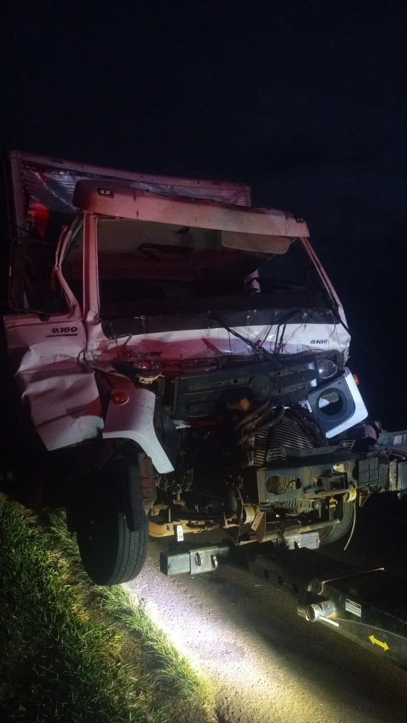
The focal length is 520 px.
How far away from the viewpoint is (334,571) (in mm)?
3672

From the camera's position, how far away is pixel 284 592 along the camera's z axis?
365 centimetres

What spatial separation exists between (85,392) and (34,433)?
402 mm

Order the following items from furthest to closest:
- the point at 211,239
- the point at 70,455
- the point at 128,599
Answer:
the point at 211,239 > the point at 128,599 > the point at 70,455

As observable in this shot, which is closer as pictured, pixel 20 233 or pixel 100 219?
pixel 100 219

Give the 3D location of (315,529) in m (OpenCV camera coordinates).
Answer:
(0.87, 1.31, 4.05)

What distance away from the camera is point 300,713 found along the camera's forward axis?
307cm

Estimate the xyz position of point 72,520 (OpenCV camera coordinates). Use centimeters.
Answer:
(-90, 110, 360)

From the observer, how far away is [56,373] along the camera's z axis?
11.4 feet

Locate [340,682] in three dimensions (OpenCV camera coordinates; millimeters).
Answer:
(883, 2070, 3354)

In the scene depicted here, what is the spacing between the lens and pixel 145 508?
3389 mm

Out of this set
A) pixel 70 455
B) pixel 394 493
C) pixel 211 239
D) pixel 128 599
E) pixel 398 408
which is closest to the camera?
pixel 70 455

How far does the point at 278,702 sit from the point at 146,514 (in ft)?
4.53

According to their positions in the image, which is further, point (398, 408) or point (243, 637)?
point (398, 408)

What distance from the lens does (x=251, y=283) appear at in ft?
18.3

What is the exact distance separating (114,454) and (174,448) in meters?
0.43

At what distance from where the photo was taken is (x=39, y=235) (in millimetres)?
5480

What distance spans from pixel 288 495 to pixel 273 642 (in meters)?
1.35

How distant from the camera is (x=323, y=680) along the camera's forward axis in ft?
11.0

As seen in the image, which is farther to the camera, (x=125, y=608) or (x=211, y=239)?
(x=211, y=239)

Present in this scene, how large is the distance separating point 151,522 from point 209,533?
157 centimetres

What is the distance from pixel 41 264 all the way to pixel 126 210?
59.8 inches

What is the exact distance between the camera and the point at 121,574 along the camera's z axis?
3299 mm
